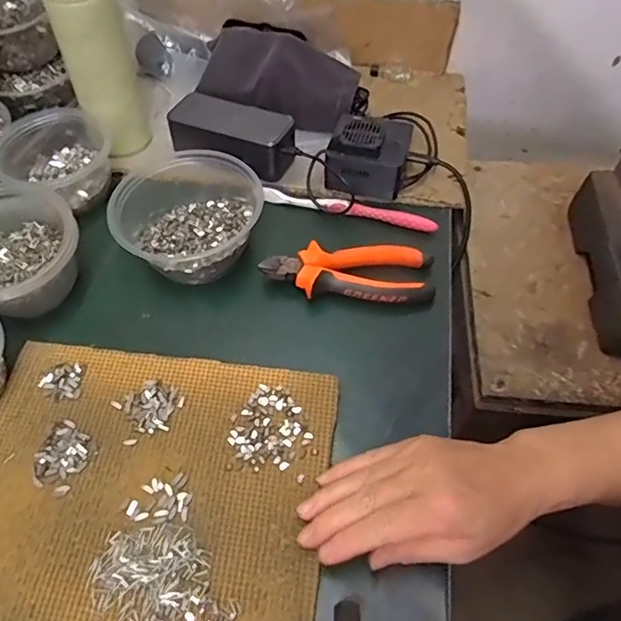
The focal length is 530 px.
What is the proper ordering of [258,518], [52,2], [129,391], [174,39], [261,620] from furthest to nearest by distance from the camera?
1. [174,39]
2. [52,2]
3. [129,391]
4. [258,518]
5. [261,620]

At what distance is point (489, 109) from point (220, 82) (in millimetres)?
355

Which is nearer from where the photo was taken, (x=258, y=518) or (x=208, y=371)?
(x=258, y=518)

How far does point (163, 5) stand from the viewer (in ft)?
2.16

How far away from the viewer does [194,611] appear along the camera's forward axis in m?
0.33

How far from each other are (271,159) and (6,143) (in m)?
0.26

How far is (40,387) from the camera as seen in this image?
420mm

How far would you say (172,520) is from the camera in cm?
36.4

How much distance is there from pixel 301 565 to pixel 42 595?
0.559 ft

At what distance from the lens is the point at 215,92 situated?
59.9 cm

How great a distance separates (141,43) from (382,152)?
362 millimetres

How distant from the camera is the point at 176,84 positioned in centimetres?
64.9

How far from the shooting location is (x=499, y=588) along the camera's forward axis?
0.50 meters

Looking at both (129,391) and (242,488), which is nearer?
(242,488)

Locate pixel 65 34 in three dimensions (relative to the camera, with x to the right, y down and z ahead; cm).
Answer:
(-22.8, -25.6, 48.2)

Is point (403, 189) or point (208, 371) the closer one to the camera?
point (208, 371)

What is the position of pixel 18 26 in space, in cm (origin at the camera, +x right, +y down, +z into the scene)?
(-29.8, -29.0, 52.7)

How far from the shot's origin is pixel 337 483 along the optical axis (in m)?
0.36

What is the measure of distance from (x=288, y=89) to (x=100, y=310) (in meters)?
0.31

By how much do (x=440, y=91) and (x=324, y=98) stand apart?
15.6 cm

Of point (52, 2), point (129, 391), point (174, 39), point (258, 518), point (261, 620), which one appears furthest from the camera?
point (174, 39)

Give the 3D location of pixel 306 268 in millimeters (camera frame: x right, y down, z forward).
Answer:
(-4, -37, 473)

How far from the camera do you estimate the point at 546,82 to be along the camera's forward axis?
65.7 cm
